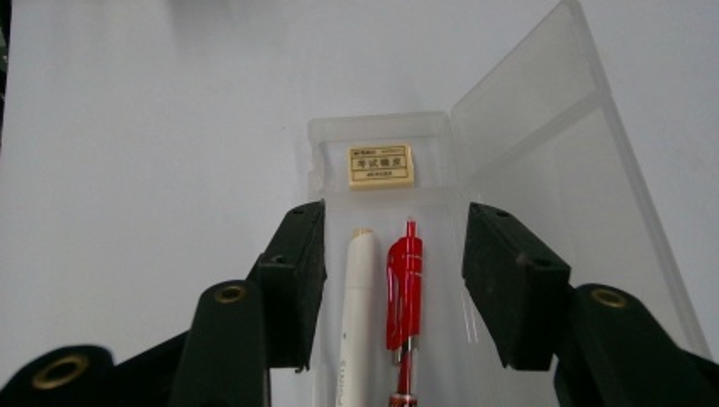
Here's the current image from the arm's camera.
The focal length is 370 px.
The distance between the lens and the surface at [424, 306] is 6.7 inches.
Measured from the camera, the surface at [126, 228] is 7.5 inches away.
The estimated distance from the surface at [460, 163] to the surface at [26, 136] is 9.8 inches.
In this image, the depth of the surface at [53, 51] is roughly 9.4 inches.
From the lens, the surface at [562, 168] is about 4.9 inches away.
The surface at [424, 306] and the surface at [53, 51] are 11.0 inches apart.
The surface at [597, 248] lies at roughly 5.0 inches from the camera.
